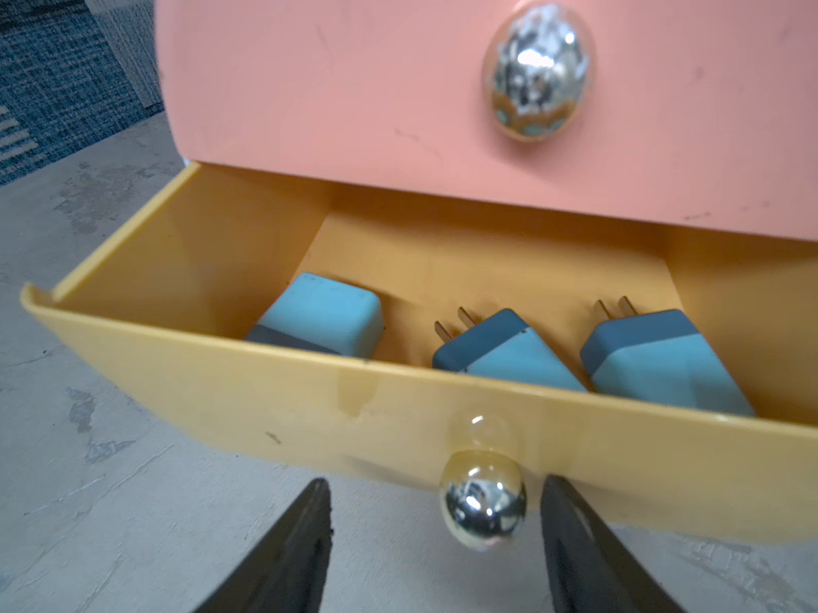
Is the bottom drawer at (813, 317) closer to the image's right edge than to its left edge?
Yes.
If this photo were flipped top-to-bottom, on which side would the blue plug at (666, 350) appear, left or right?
Right.
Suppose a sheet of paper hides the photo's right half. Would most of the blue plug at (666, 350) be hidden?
Yes.
